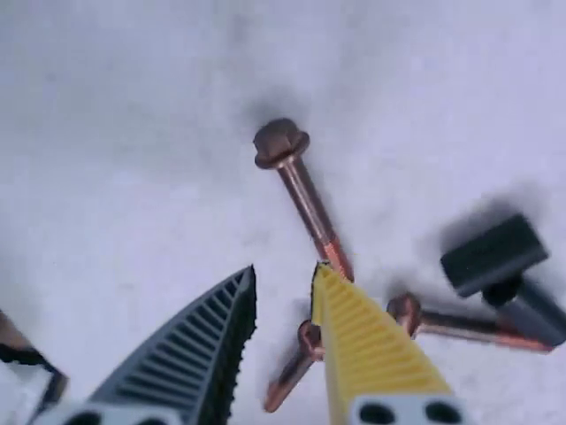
Question: Distance from the spot at 340,79 to the bolt at 292,371?
Answer: 14.0 centimeters

Question: please estimate depth for the spot at 514,224
Answer: 14.8 centimeters

Question: is the bolt at 292,371 further away than 40 centimeters from cam
Write 1 for yes and 0 for no.
Answer: 0

